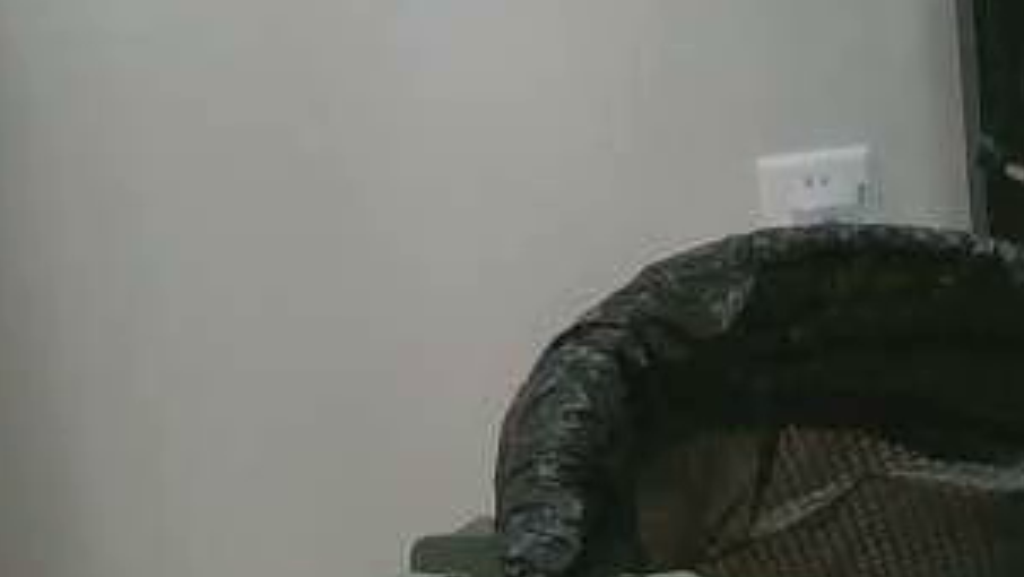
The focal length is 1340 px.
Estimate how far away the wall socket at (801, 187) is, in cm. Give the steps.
Real size ≈ 8.3 cm
Opposite edges: (762, 191), (873, 180)
Apparent size = √((873 - 762)² + (191 - 180)²) = 112 px
Depth = focal length · real size / apparent size = 1340 · 8.3 / 112 = 99.3 cm
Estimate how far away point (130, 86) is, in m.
1.00
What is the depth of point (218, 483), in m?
1.06
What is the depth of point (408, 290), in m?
1.02
